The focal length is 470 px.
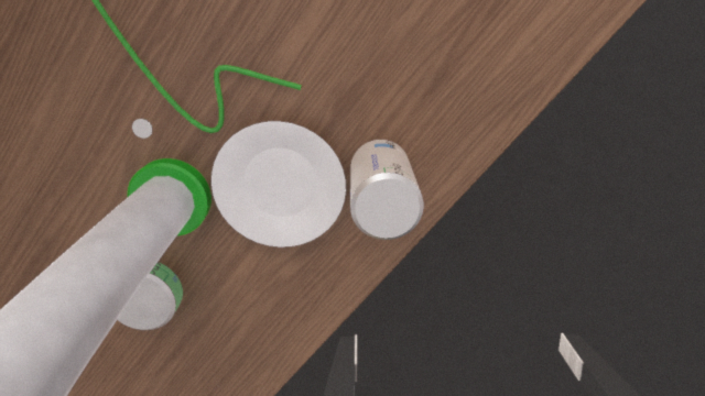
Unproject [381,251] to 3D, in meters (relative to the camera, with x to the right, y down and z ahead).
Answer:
(0.036, 0.065, 0.575)

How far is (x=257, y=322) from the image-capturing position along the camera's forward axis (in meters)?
0.614

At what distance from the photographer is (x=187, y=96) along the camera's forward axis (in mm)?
504

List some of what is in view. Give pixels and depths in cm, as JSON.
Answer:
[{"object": "plate", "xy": [278, 184], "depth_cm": 53.8}, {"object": "can", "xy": [383, 190], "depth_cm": 41.4}, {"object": "coin", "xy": [142, 128], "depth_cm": 51.5}]

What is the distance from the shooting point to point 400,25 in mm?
478

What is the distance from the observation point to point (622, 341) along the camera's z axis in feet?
5.879

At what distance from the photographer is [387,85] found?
1.641ft

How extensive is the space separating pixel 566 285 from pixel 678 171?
0.524 metres

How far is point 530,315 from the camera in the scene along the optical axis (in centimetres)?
174.6

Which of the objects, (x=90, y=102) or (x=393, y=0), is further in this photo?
(x=90, y=102)

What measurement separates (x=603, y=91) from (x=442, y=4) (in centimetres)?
119.0

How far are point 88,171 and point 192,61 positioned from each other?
18.1 centimetres

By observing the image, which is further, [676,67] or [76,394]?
[676,67]

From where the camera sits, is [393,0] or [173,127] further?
[173,127]

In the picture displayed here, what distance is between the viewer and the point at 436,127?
0.517m

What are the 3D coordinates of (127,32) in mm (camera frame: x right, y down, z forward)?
(-230, -170, 480)

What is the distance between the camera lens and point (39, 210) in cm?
55.4

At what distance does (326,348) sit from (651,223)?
1241 millimetres
